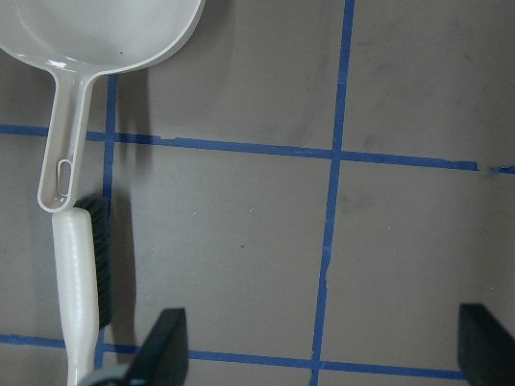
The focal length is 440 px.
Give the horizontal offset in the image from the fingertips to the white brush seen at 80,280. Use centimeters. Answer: left by 21.8 cm
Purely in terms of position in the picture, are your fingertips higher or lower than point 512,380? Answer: higher
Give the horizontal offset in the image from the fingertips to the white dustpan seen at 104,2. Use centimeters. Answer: left by 20.7 cm
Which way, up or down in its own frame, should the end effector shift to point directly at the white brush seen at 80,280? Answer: down
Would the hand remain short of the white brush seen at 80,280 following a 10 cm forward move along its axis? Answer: yes
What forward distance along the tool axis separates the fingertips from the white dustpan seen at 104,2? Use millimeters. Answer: 327 mm
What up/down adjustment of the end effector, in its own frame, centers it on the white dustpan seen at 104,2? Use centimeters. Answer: up by 19.1 cm
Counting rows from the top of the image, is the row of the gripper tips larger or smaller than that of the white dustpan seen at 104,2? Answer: larger
